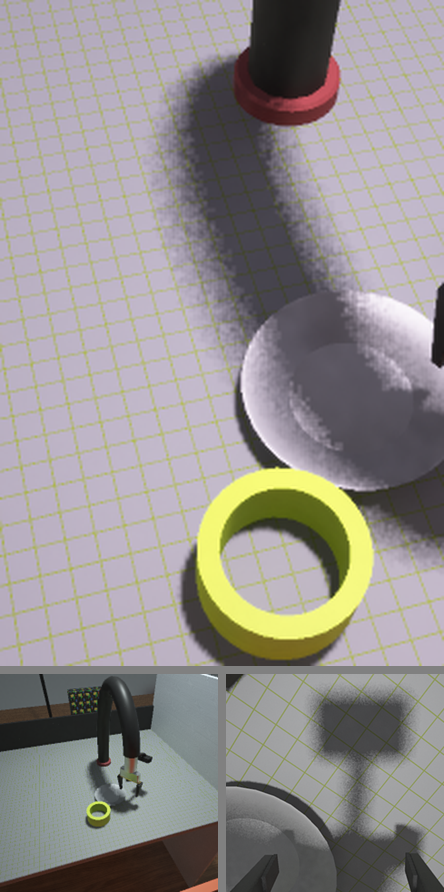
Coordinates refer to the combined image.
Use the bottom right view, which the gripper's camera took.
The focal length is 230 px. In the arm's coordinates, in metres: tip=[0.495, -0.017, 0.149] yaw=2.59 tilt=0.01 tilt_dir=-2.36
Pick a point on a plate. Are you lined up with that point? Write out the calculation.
Plate: pixel (251, 834)
Where the gripper would land: (344, 823)
Offset right in the image ≈ -0.078 m
Offset up in the image ≈ -0.007 m
Image right, in the arm's axes = (cos(yaw), sin(yaw)) = (cos(2.59), sin(2.59)) = (-0.852, 0.524)
Image up, in the arm's axes = (-sin(yaw), cos(yaw)) = (-0.524, -0.852)
Move = offset right × image right + offset up × image up = -0.078 × (-0.852, 0.524) + (-0.007) × (-0.524, -0.852) = (0.070, -0.035) m
Target = tip + move = (0.495, -0.017) + (0.070, -0.035) = (0.565, -0.052) m
Length of the move = √(0.070² + (-0.035)²) = 0.078 m
Lined up (within 0.02 m)? 0.078 ≥ 0.02, so no
